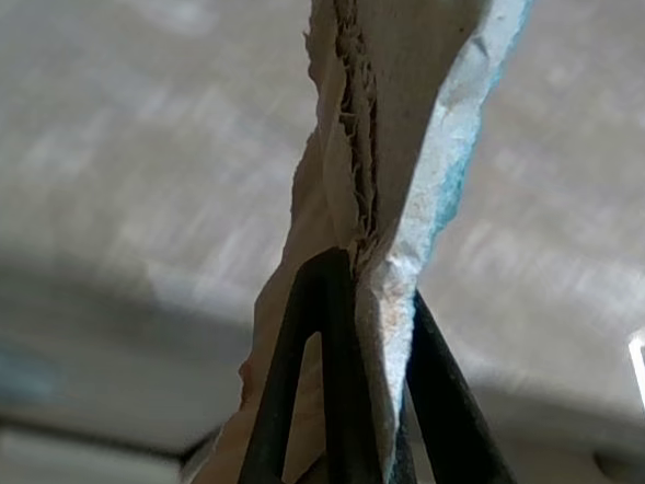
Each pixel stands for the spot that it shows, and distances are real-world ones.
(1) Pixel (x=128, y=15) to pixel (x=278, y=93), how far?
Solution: approximately 7.7 centimetres
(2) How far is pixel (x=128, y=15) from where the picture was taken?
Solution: approximately 33.2 centimetres
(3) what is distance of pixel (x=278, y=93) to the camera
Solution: approximately 34.6 centimetres
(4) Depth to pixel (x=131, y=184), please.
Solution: approximately 26.8 centimetres
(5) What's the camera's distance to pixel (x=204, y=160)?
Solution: approximately 29.4 centimetres
